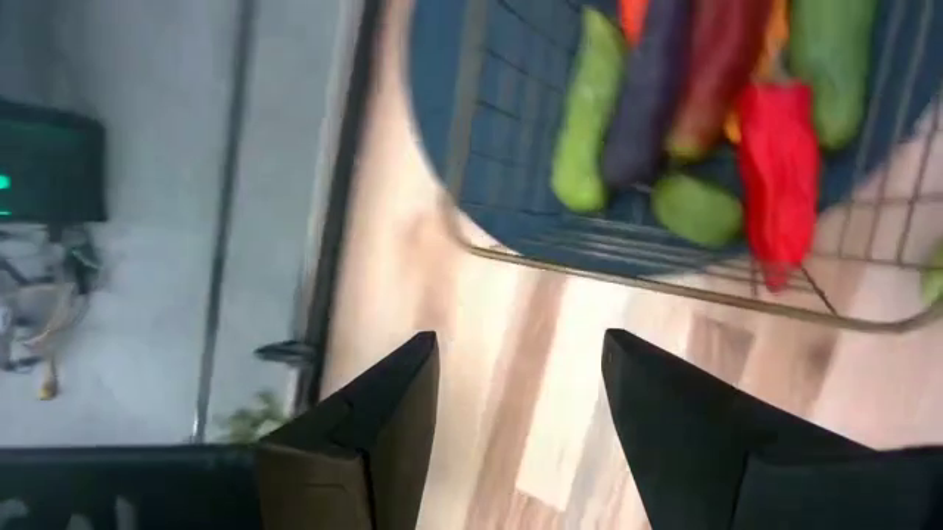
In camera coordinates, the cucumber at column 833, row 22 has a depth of 10 inches.
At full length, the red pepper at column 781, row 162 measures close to 5 inches.
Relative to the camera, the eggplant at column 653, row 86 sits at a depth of 11 inches.
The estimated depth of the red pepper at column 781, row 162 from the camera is 10 inches.
